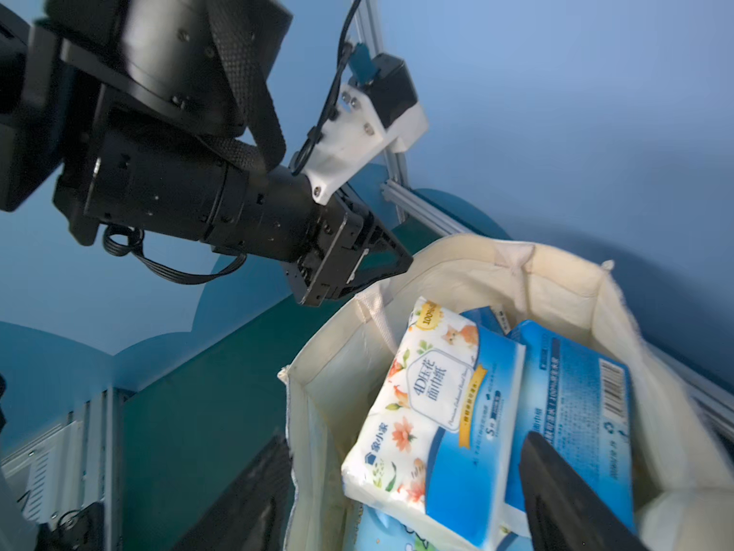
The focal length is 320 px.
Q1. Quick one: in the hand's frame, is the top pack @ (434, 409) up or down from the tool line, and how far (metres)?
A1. 0.077 down

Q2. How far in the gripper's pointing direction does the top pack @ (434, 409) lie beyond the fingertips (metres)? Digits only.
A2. 0.091

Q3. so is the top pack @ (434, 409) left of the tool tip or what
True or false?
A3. False.

